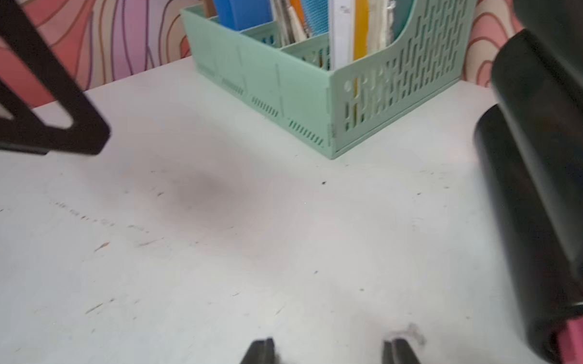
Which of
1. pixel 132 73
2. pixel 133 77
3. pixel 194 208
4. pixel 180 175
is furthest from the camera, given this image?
pixel 132 73

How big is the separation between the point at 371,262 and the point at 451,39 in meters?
0.315

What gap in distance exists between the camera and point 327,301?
22.5cm

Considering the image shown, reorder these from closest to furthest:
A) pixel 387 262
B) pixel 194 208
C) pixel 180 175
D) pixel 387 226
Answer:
1. pixel 387 262
2. pixel 387 226
3. pixel 194 208
4. pixel 180 175

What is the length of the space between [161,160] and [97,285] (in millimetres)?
144

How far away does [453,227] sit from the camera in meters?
0.258

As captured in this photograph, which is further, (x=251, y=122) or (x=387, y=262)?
(x=251, y=122)

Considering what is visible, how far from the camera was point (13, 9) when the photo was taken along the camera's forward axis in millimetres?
137

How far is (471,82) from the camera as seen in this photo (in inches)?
18.67

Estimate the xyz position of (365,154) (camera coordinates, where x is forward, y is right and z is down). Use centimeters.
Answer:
(34.3, 8.1, -2.7)

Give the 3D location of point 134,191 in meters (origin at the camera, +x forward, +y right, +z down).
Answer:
(0.333, -0.146, 0.008)

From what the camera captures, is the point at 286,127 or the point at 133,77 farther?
the point at 133,77

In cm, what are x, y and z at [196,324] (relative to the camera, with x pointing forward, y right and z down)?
(22.7, -6.1, 8.7)

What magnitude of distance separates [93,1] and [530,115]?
0.603 metres

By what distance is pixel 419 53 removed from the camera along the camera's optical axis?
1.209 feet

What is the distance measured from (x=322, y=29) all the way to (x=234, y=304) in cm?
30.2

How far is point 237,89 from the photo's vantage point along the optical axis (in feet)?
1.491

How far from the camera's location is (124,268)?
0.267 metres

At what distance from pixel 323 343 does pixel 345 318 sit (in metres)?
0.021

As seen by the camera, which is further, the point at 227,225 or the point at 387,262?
the point at 227,225

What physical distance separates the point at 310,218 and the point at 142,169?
0.189 meters

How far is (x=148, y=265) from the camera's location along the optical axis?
0.266m

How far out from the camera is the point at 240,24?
16.58 inches
